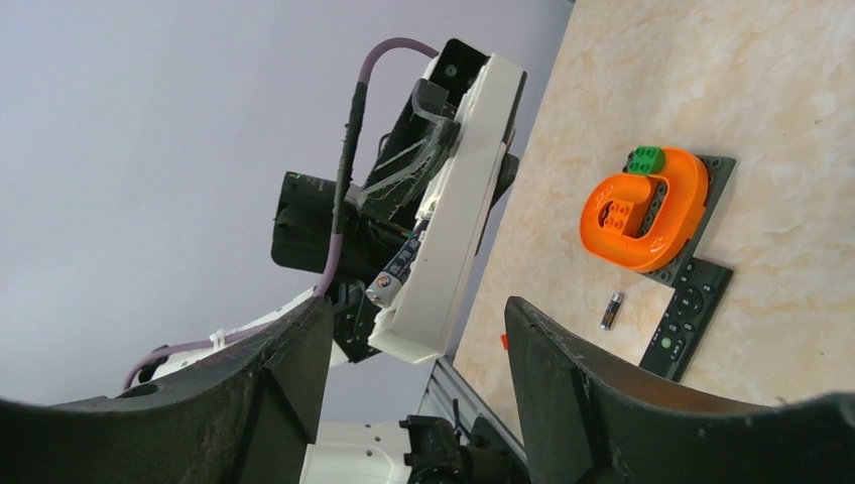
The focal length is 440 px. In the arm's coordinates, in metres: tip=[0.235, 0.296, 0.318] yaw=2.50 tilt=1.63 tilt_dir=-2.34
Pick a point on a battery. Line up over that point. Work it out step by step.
Battery: at (390, 279)
Spot straight below the gripper: (421, 306)
Error right in the picture ≈ -0.008 m
Error up in the picture ≈ 0.015 m
Picture right, in the arm's axes = (cos(yaw), sin(yaw)) = (cos(2.50), sin(2.50)) = (-0.801, 0.598)
Picture up, in the arm's axes = (-sin(yaw), cos(yaw)) = (-0.598, -0.801)
Move = error right * picture right + error up * picture up = -0.008 * (-0.801, 0.598) + 0.015 * (-0.598, -0.801) = (-0.003, -0.017) m
New position = tip + move = (0.235, 0.296) + (-0.003, -0.017) = (0.232, 0.279) m
Distance to move = sqrt((-0.003)^2 + (-0.017)^2) = 0.017 m
Lined up before moving (within 0.02 m)? 0.017 < 0.02, so yes
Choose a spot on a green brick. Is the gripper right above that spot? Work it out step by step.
Green brick: at (648, 156)
Spot straight below the gripper: (421, 306)
Error right in the picture ≈ 0.000 m
Error up in the picture ≈ 0.294 m
Picture right, in the arm's axes = (cos(yaw), sin(yaw)) = (cos(2.50), sin(2.50)) = (-0.801, 0.598)
Picture up, in the arm's axes = (-sin(yaw), cos(yaw)) = (-0.598, -0.801)
Move = error right * picture right + error up * picture up = 0.000 * (-0.801, 0.598) + 0.294 * (-0.598, -0.801) = (-0.176, -0.235) m
New position = tip + move = (0.235, 0.296) + (-0.176, -0.235) = (0.059, 0.061) m
Distance to move = sqrt((-0.176)^2 + (-0.235)^2) = 0.294 m
Lined up (within 0.02 m)? 0.294 >= 0.02, so no
